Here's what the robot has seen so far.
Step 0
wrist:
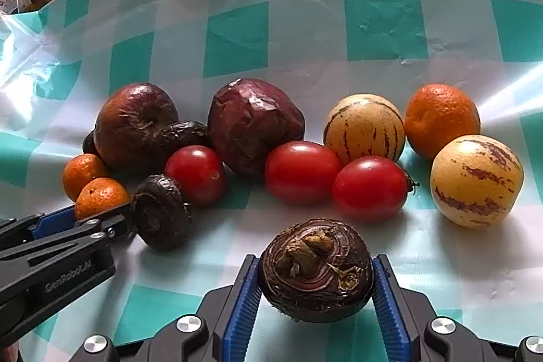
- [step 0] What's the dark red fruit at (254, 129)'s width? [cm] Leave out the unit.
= 5
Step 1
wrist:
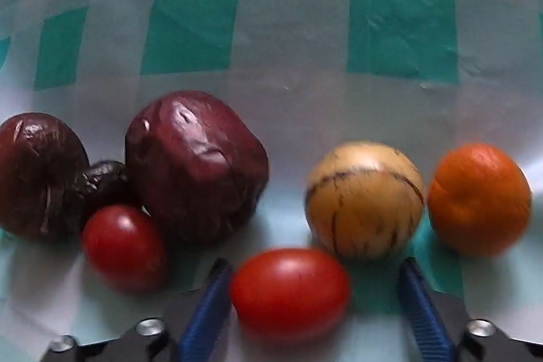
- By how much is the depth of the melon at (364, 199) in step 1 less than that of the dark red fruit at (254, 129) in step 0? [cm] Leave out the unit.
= 6
